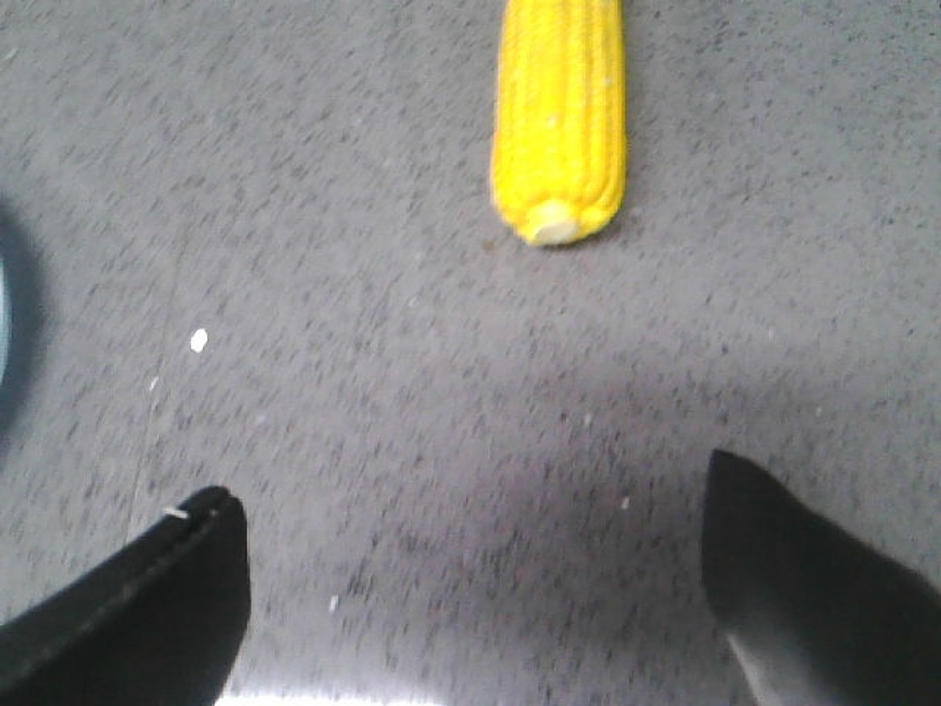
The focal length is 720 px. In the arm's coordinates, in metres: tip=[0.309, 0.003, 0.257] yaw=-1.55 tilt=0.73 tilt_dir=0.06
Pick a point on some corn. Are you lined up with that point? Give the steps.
Corn: at (560, 136)
Going straight down, the gripper lands at: (499, 580)
Gap right in the image ≈ 0.027 m
Gap up in the image ≈ 0.146 m
Image right, in the arm's axes = (cos(yaw), sin(yaw)) = (cos(-1.55), sin(-1.55)) = (0.021, -1.000)
Image up, in the arm's axes = (-sin(yaw), cos(yaw)) = (1.000, 0.021)
Move = gap right · image right + gap up · image up = 0.027 · (0.021, -1.000) + 0.146 · (1.000, 0.021) = (0.147, -0.024) m
Target = tip + move = (0.309, 0.003) + (0.147, -0.024) = (0.456, -0.021) m
Length of the move = √(0.147² + (-0.024)²) = 0.149 m
Lined up (within 0.02 m)? 0.149 ≥ 0.02, so no
